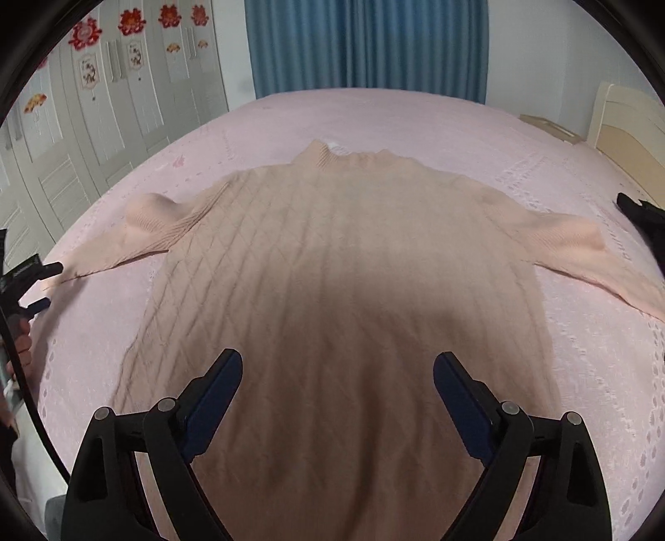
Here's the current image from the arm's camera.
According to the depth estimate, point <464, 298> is 18 cm from the camera.
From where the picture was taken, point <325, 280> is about 20 cm away.
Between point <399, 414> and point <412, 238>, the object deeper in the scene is point <412, 238>.
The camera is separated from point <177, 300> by 19 cm.
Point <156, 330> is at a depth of 17 cm.
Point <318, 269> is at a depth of 21 cm.
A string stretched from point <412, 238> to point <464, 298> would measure 8 cm.
